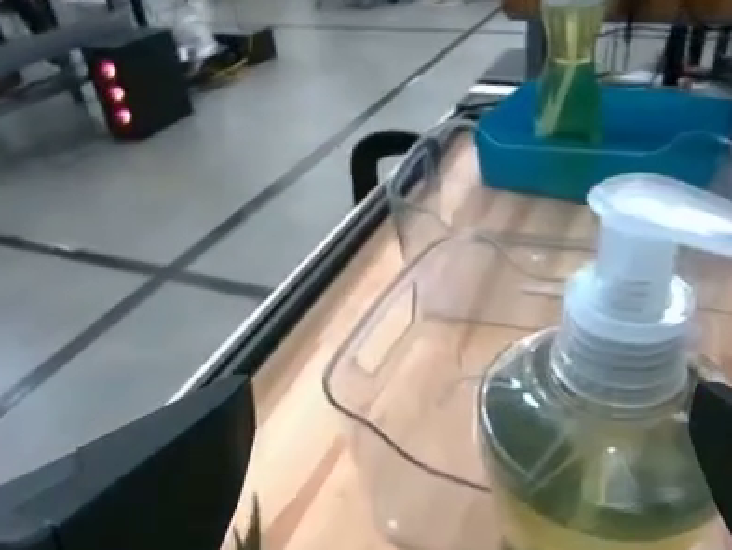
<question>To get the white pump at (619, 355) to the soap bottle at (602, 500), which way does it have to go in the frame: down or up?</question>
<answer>down</answer>
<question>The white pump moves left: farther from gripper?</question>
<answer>nope</answer>
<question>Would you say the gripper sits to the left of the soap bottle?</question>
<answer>yep</answer>
